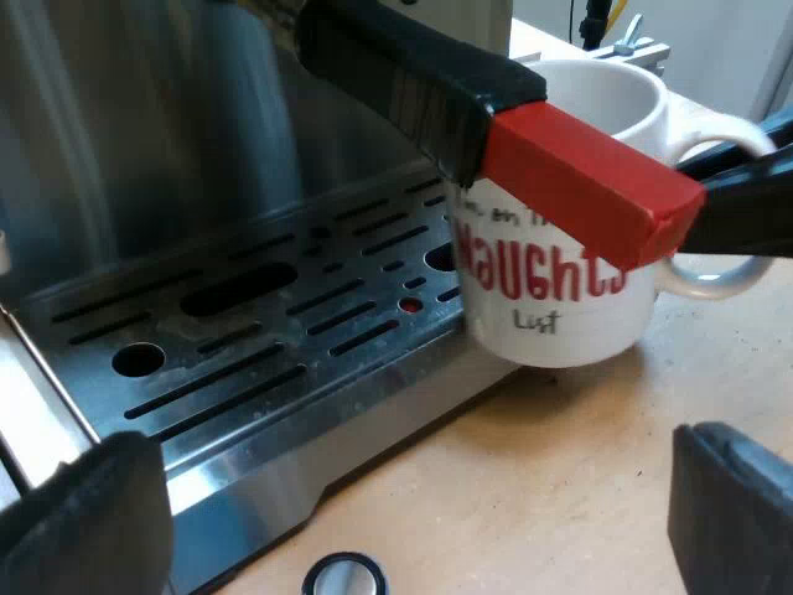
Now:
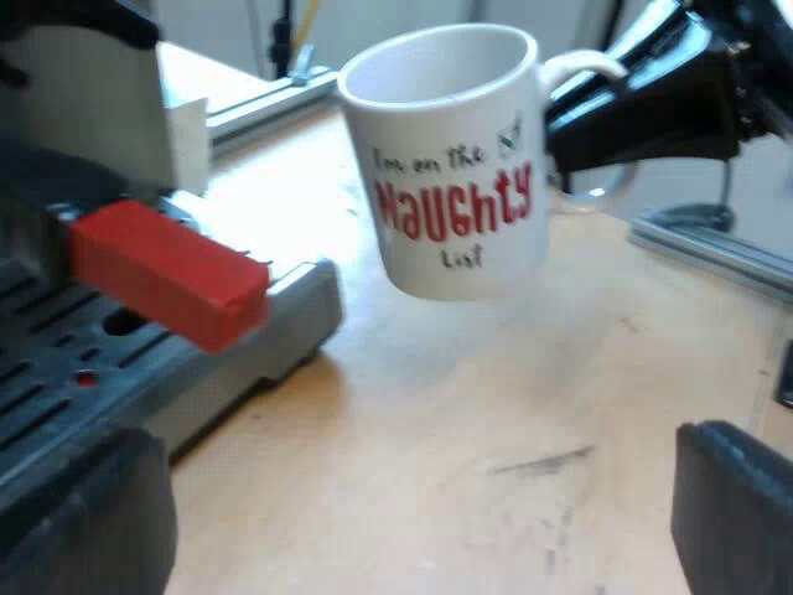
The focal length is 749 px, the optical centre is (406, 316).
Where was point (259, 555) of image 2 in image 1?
[547, 519]
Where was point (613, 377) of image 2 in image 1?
out of view
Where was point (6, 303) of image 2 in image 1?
[347, 225]
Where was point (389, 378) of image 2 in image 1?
[700, 370]
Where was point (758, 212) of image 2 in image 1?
out of view
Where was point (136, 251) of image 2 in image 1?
[560, 150]
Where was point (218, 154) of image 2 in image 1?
hidden
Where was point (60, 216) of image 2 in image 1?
[485, 107]
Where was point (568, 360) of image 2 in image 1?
out of view
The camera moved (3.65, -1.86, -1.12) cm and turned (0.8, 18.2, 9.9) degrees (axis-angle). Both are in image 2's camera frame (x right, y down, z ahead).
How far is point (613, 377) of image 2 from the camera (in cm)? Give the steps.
Same point in image 1: out of view, so can't triangulate
Depth: about 47.5 cm
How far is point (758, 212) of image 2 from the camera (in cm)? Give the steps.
Same point in image 1: out of view, so can't triangulate
Depth: about 88.4 cm
